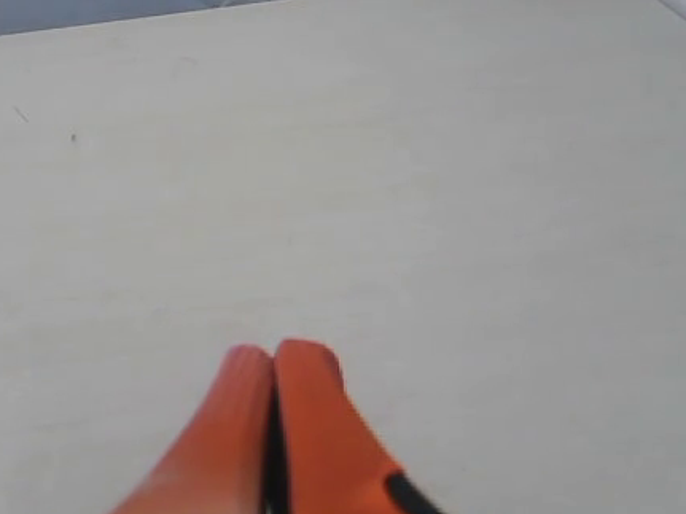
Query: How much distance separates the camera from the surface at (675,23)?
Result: 23 in
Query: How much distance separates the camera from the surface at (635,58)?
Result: 22 in
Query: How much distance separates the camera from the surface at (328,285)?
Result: 15 in
